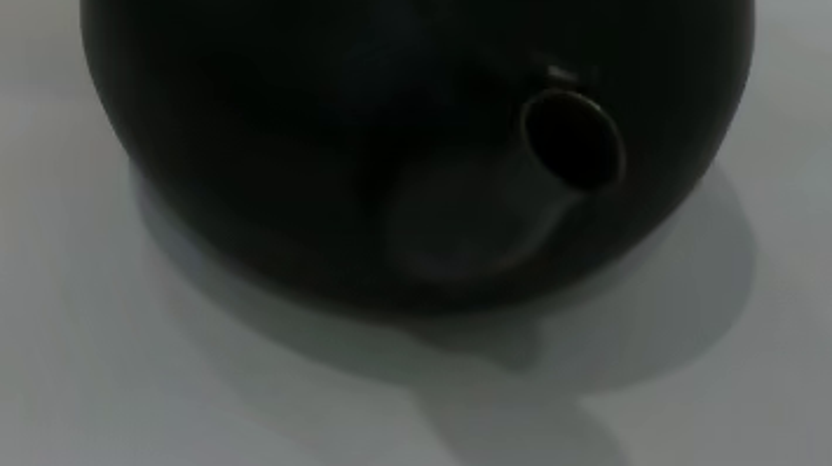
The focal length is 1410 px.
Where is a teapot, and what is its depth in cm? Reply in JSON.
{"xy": [420, 50], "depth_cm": 22.8}
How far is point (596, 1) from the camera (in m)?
0.23
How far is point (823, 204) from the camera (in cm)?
33.6
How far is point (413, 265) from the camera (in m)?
0.24
